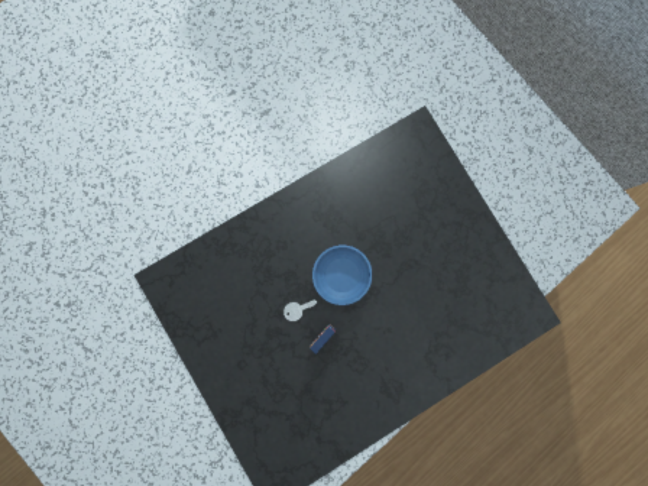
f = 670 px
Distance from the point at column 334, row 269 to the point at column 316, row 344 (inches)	4.6 inches
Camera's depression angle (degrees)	86 deg
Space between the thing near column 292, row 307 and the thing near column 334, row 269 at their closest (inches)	0.6 inches
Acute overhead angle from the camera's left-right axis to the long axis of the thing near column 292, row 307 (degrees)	41 deg
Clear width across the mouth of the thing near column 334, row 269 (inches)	3.0 inches
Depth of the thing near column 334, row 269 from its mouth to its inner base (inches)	0.7 inches
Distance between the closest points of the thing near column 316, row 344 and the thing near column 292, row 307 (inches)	1.3 inches
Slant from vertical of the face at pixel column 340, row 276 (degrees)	90 deg
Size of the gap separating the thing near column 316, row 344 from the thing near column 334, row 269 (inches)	1.1 inches
